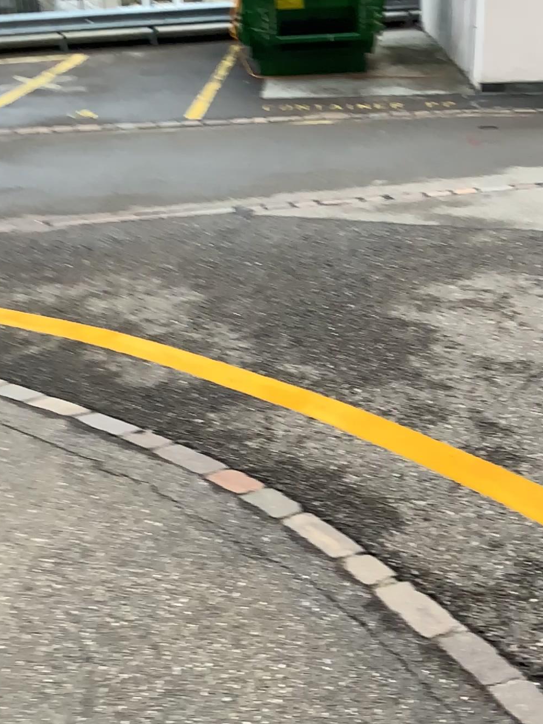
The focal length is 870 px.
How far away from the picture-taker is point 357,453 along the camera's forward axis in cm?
271

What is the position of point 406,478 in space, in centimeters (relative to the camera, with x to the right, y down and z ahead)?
(40, 34, 256)

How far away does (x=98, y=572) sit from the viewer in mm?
2141

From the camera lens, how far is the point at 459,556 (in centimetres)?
217

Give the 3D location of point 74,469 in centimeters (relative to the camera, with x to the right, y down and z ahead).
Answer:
(-60, 33, 264)

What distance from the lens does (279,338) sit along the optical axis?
3687mm

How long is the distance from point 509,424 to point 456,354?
62 cm

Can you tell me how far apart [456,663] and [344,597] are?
32cm

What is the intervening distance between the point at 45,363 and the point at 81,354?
157mm

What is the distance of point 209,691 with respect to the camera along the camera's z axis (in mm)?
1744

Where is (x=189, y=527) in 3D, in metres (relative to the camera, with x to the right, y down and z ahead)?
(-0.22, 0.44, 2.32)

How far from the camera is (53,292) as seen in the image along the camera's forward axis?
436 cm

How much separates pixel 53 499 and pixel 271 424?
0.78 m

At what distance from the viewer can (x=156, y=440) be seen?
2816 millimetres

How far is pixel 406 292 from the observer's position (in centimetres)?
415

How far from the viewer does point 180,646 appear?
188 centimetres
